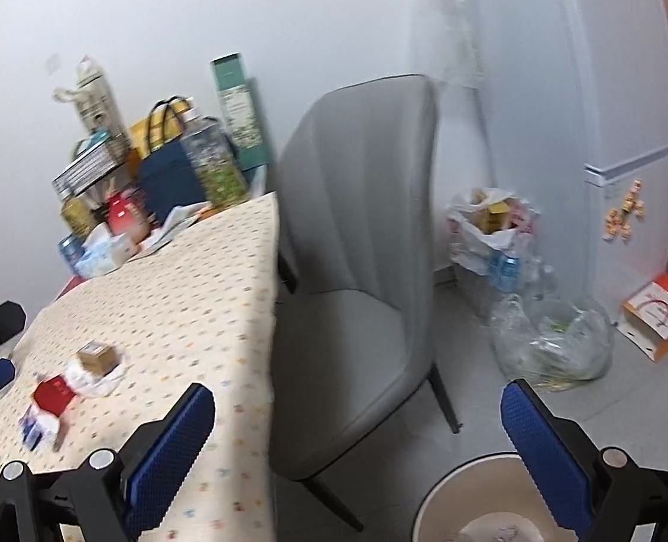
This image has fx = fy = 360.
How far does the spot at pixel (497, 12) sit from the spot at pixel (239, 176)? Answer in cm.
About 80.5 cm.
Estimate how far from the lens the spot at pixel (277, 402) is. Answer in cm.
About 66.0 cm.
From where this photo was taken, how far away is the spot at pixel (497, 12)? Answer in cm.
About 71.9 cm.
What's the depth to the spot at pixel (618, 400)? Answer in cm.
About 74.8 cm.
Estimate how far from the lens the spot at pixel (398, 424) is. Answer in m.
About 1.004 m.
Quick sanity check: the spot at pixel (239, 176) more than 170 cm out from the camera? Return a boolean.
False
